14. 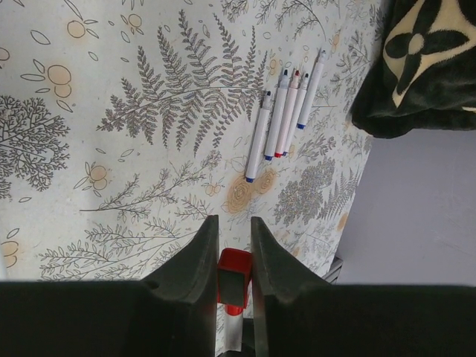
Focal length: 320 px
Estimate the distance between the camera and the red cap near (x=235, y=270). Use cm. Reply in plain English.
Roughly 12.9 cm from the viewpoint.
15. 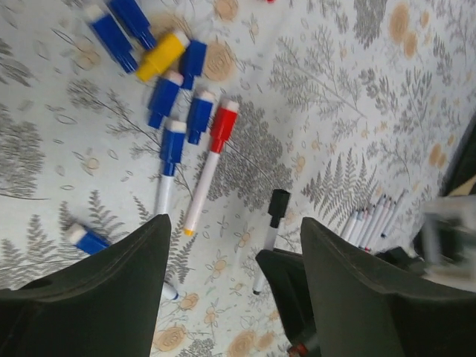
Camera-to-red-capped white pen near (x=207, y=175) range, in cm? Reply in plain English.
25.7 cm from the camera.
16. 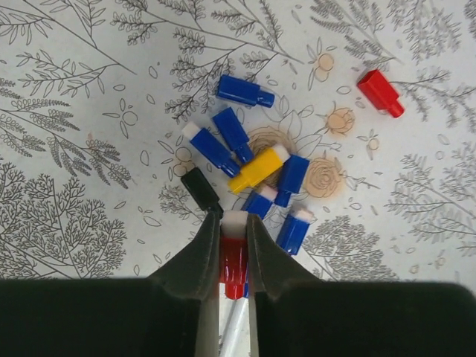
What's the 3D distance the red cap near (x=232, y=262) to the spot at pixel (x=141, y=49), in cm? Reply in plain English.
13.1 cm
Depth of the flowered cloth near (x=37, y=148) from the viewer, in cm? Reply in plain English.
The depth is 17.8 cm.
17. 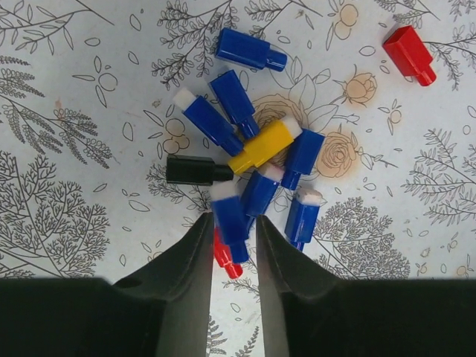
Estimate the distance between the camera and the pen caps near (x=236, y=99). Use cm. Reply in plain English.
It's about 15.3 cm away.
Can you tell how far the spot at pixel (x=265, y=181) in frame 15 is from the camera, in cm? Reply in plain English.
About 31.0 cm.
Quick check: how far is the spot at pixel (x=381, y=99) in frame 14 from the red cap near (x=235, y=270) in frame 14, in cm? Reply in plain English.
~42.8 cm
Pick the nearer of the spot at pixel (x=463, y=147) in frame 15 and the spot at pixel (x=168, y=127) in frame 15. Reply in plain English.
Pretty sure it's the spot at pixel (x=168, y=127) in frame 15.
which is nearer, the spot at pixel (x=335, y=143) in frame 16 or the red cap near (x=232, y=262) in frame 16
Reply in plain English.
It looks like the red cap near (x=232, y=262) in frame 16 is nearer.
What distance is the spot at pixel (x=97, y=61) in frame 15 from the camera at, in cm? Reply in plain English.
I'd estimate 19.4 cm.
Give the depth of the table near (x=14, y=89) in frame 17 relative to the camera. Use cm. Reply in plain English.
Depth: 14.1 cm.
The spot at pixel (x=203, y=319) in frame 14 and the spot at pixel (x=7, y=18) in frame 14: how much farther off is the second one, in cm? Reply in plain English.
Looks like 7.0 cm.
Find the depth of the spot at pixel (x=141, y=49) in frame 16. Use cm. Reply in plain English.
Roughly 18.1 cm.
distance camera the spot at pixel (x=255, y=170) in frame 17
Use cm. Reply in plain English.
The depth is 17.2 cm.
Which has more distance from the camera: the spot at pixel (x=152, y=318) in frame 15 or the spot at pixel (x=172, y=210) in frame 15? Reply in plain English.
The spot at pixel (x=172, y=210) in frame 15, by depth.
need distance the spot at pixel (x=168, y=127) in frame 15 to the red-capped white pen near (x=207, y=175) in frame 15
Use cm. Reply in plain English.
They're about 5.1 cm apart.
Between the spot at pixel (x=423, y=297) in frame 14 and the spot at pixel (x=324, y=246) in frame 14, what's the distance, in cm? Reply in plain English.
~58.6 cm
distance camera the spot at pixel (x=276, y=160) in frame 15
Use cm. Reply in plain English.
Around 30.9 cm.
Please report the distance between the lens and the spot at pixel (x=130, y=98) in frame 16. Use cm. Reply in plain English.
Roughly 18.4 cm.
